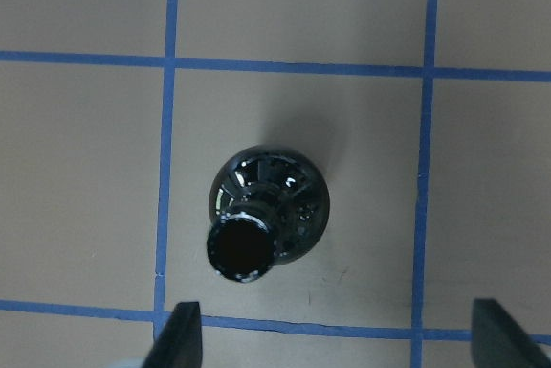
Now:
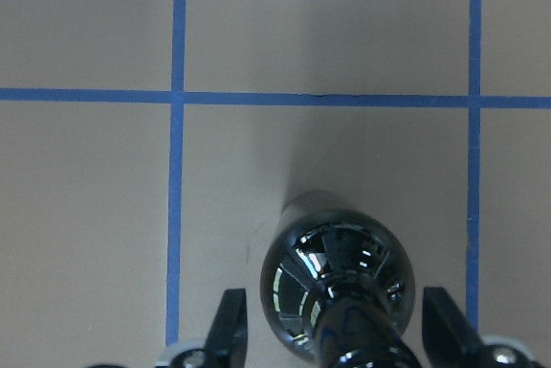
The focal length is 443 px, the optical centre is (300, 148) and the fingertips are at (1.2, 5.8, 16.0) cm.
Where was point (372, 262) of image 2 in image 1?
[295, 186]
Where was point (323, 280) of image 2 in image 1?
[249, 187]
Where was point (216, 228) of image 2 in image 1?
[200, 175]
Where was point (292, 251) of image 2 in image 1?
[232, 173]
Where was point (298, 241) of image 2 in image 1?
[239, 165]
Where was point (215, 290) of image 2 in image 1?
[198, 228]
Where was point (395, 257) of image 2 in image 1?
[315, 187]
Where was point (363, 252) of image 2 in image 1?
[289, 178]
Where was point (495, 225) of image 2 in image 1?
[442, 182]
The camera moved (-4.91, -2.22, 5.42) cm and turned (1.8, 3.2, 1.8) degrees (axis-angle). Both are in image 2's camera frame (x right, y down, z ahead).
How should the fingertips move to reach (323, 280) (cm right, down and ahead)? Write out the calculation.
Match in image 1: (249, 187)
Lens distortion: small
Without the rotation = (249, 187) rotated by (-1.8, -3.2, -1.8) degrees = (225, 203)
Parallax in x = 225 − 323 = -98 px
Pixels from centre = 225 − 300 = -75 px
Depth = (focal length × move right − pixels from centre × move ahead) ÷ parallax = (443 × (-4.91) − (-75) × 5.42) ÷ (-98) = (-2175.13 − (-406.5)) ÷ (-98) = -1768.63 ÷ (-98) = 18.0 cm
Right of the camera = (x − centre x) × depth ÷ focal length = (323 − 300) × 18.0 ÷ 443 = 0.9 cm
Down from the camera = (y − centre y) × depth ÷ focal length = (280 − 148) × 18.0 ÷ 443 = 5.4 cm
Offset = (right, down, depth) − fingertips = (0.9, 5.4, 18.0) − (1.2, 5.8, 16.0) = (-0.3, -0.4, 2.0) cm
Is that point where the fingertips would close? no
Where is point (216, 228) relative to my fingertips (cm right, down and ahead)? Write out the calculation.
Match in image 1: (200, 175)
Lens distortion: small
Without the rotation = (200, 175) rotated by (-1.8, -3.2, -1.8) degrees = (174, 193)
Parallax in x = 174 − 216 = -42 px
Pixels from centre = 174 − 300 = -126 px
Depth = (focal length × move right − pixels from centre × move ahead) ÷ parallax = (443 × (-4.91) − (-126) × 5.42) ÷ (-42) = (-2175.13 − (-682.92)) ÷ (-42) = -1492.21 ÷ (-42) = 35.5 cm
Right of the camera = (x − centre x) × depth ÷ focal length = (216 − 300) × 35.5 ÷ 443 = -6.7 cm
Down from the camera = (y − centre y) × depth ÷ focal length = (228 − 148) × 35.5 ÷ 443 = 6.4 cm
Offset = (right, down, depth) − fingertips = (-6.7, 6.4, 35.5) − (1.2, 5.8, 16.0) = (-7.9, 0.6, 19.5) cm
Is that point where the fingertips would close? no
